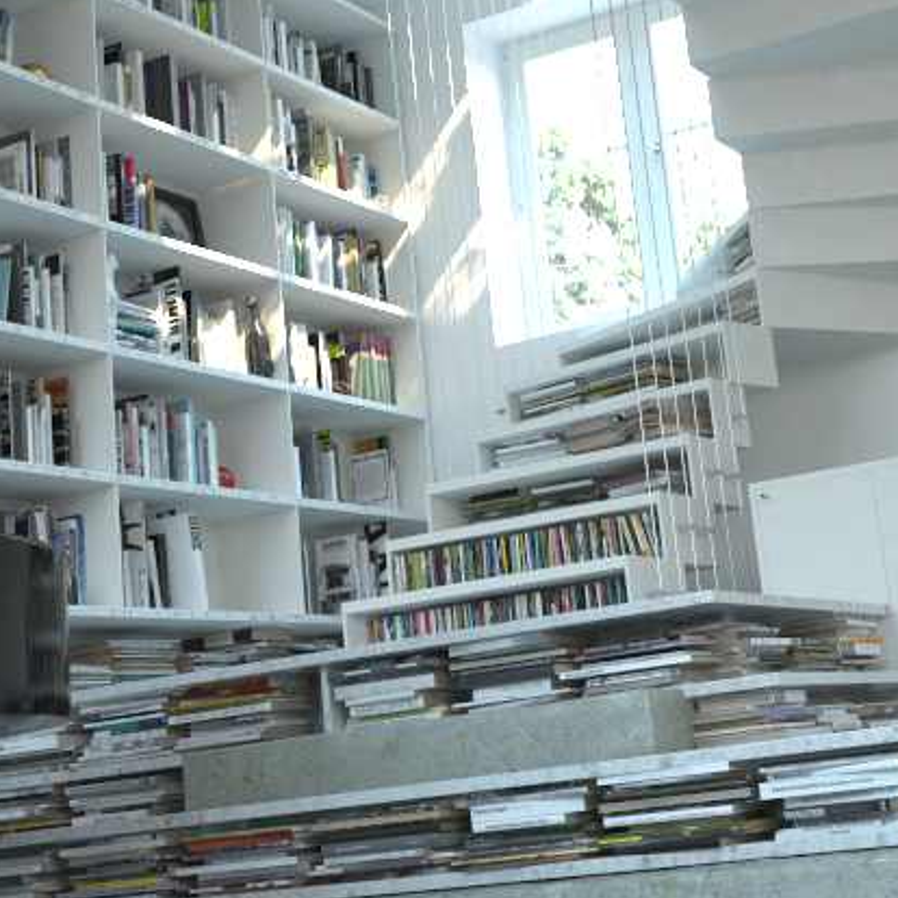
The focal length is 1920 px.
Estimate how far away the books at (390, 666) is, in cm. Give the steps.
Endpoints: (346, 670), (448, 662)
Physical size: about 22.6 cm
Apparent size = sqrt((448 - 346)^2 + (670 - 662)^2) = 102 px
Distance = focal length * physical size / apparent size = 1920 * 22.6 / 102 = 425.4 cm
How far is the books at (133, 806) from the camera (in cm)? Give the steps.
Endpoints: (72, 811), (183, 801)
Physical size: about 25.8 cm
Apparent size = sqrt((183 - 72)^2 + (811 - 801)^2) = 111 px
Distance = focal length * physical size / apparent size = 1920 * 25.8 / 111 = 446.3 cm
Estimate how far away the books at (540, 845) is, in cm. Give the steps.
Endpoints: (461, 850), (601, 838)
Physical size: about 25.3 cm
Apparent size = sqrt((601 - 461)^2 + (850 - 838)^2) = 141 px
Distance = focal length * physical size / apparent size = 1920 * 25.3 / 141 = 344.5 cm
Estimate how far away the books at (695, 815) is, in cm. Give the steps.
Endpoints: (612, 820), (760, 808)
Physical size: about 25.9 cm
Apparent size = sqrt((760 - 612)^2 + (820 - 808)^2) = 148 px
Distance = focal length * physical size / apparent size = 1920 * 25.9 / 148 = 336.0 cm
